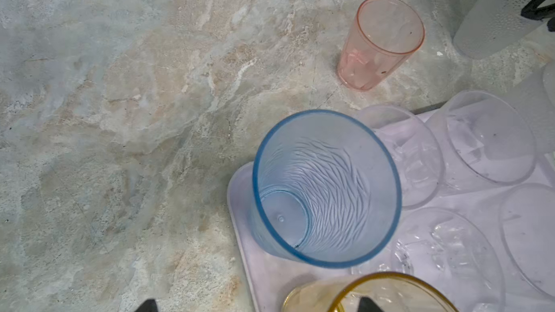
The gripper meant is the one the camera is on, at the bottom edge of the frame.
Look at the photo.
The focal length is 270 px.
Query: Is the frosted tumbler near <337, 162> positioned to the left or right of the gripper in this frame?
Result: right
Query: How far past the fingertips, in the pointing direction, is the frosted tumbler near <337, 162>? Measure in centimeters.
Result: Around 10.6 cm to go.
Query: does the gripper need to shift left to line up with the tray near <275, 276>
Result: No
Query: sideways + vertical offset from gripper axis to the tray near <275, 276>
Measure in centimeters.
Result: Shift 1.9 cm right and 12.6 cm down.
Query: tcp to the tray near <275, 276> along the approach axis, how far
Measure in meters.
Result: 0.123 m or so.
